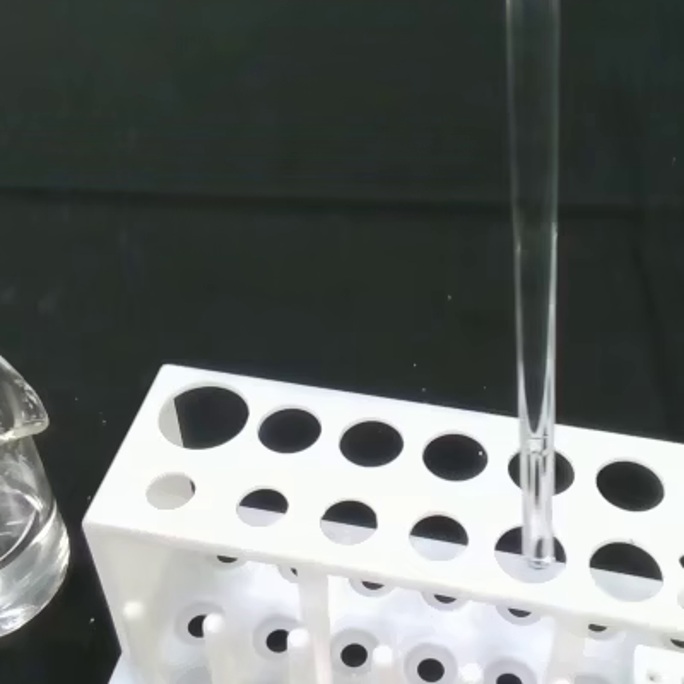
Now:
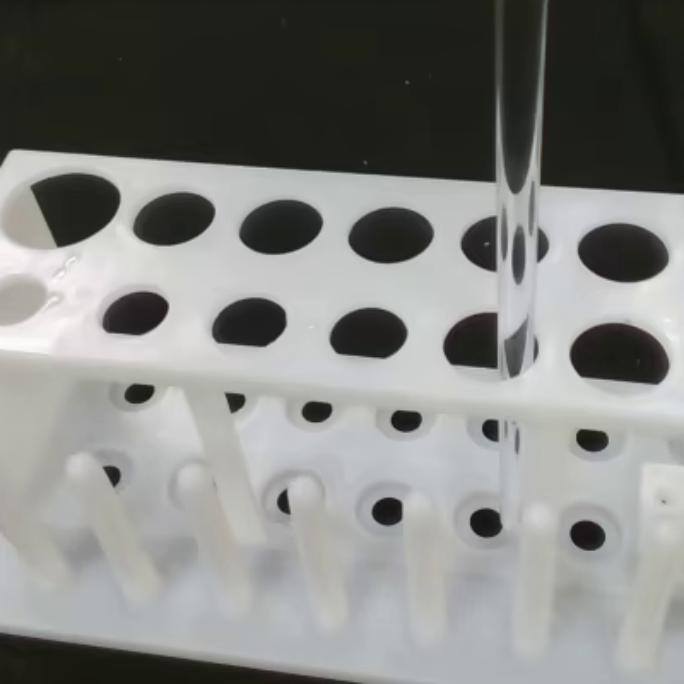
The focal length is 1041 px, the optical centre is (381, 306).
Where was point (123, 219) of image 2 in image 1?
[251, 428]
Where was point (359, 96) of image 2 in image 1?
[411, 307]
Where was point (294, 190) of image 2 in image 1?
[381, 414]
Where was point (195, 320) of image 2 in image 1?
[308, 516]
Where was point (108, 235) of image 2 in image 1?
[240, 440]
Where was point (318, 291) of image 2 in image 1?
[401, 499]
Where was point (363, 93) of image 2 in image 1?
[414, 304]
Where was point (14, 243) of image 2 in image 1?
[171, 443]
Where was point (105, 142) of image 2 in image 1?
[200, 332]
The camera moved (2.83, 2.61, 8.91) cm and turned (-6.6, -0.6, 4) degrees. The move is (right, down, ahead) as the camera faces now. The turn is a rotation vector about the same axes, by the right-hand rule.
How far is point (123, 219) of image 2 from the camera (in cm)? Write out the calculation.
Match in image 1: (251, 428)
Lens distortion: small
Without the rotation = (251, 428) rotated by (6.6, 0.6, -4) degrees = (268, 316)
Parallax in x = 268 - 123 = 145 px
Pixels from centre = 268 - 381 = -113 px
Depth = (focal length * move right - pixels from centre * move ahead) / parallax = (1041 * 2.83 - (-113) * 8.91) / 145 = (2946.03 - (-1006.83)) / 145 = 3952.86 / 145 = 27.3 cm
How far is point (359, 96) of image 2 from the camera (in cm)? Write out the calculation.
Match in image 1: (411, 307)
Lens distortion: small
Without the rotation = (411, 307) rotated by (6.6, 0.6, -4) degrees = (418, 184)
Parallax in y = 184 - 96 = 88 px
Pixels from centre = 184 - 306 = -122 px
Depth = (focal length * move down - pixels from centre * move ahead) / parallax = (1041 * 2.61 - (-122) * 8.91) / 88 = (2717.01 - (-1087.02)) / 88 = 3804.03 / 88 = 43.2 cm
